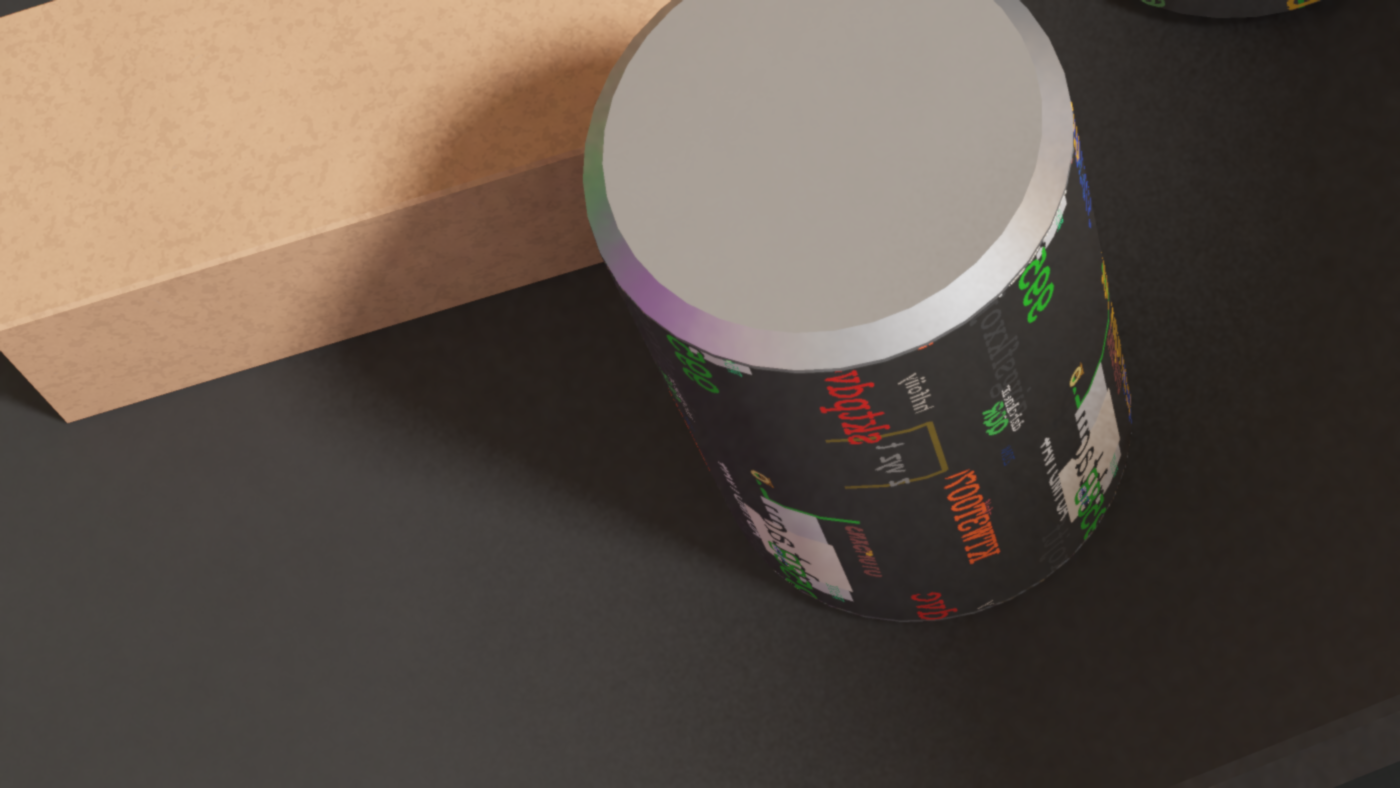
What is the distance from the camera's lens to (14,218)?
57.8 cm

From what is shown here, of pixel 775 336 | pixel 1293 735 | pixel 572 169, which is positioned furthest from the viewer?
pixel 572 169

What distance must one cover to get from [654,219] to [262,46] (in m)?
0.141

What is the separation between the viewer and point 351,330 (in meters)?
0.596

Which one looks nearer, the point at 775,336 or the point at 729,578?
the point at 775,336

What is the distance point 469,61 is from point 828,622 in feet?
0.393

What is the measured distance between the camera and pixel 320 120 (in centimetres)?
57.3

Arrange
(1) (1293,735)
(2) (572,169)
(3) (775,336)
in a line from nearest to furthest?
(3) (775,336)
(1) (1293,735)
(2) (572,169)

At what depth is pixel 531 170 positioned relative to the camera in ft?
1.841

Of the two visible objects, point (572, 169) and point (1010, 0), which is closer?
point (1010, 0)

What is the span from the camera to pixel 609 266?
471 millimetres

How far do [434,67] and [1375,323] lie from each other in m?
0.174

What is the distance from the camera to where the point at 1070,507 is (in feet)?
1.743

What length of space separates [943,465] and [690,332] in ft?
0.173

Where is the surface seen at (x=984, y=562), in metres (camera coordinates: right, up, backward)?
(0.047, -0.028, -0.528)

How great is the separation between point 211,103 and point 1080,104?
160 mm

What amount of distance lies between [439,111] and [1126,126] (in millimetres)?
126

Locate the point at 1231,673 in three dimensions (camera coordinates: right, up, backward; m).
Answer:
(0.090, -0.047, -0.536)

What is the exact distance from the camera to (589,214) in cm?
47.5

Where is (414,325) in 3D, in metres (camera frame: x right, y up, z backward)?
(-0.054, 0.013, -0.598)

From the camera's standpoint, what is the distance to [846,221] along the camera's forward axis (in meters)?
0.462

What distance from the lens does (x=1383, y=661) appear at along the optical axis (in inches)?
20.93
